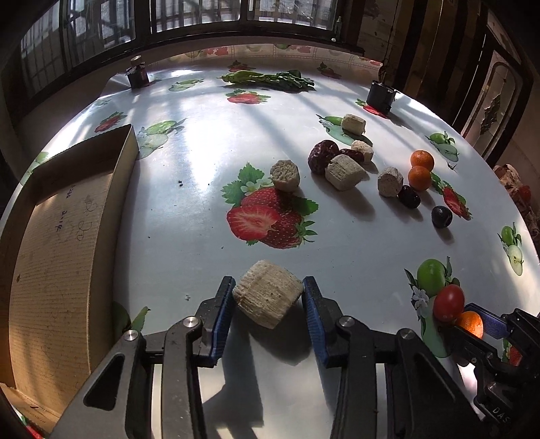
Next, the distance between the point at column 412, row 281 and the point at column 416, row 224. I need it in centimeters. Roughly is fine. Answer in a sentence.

The distance is about 7 cm.

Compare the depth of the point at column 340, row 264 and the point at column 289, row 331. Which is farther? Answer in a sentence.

That would be the point at column 340, row 264.

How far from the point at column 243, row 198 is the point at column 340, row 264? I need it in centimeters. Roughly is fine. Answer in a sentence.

It comes to 9 cm.

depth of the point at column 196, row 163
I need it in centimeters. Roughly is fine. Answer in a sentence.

That's 19 cm.

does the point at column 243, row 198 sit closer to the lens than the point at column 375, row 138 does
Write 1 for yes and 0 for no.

1

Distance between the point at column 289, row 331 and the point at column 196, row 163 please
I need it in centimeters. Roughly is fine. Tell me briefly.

Close to 17 cm.

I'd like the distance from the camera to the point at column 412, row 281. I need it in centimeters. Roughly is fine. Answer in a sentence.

I'd estimate 14 cm.

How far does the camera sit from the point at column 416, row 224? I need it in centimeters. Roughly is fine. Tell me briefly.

17 cm.

